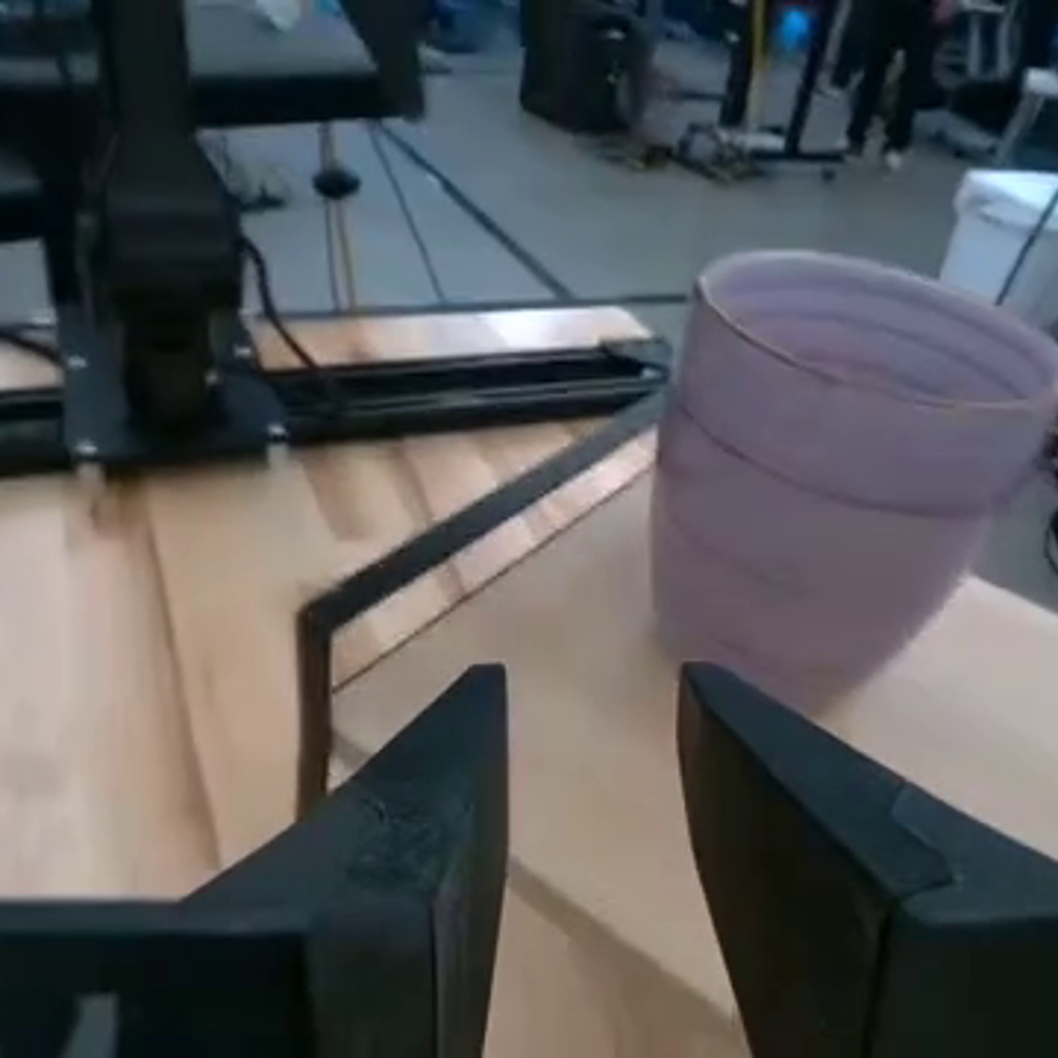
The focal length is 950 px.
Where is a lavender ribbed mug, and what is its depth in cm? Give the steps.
Location: (792, 603)
Opposite edges: (669, 410), (980, 543)
Size in pixels = √((980 - 669)² + (543 - 410)²) = 338 px
Real size ≈ 7.9 cm
Distance from the camera = focal length × real size / size in pixels = 950 × 7.9 / 338 = 22.2 cm
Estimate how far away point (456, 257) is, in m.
3.360
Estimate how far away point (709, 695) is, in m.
0.096
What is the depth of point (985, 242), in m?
2.530
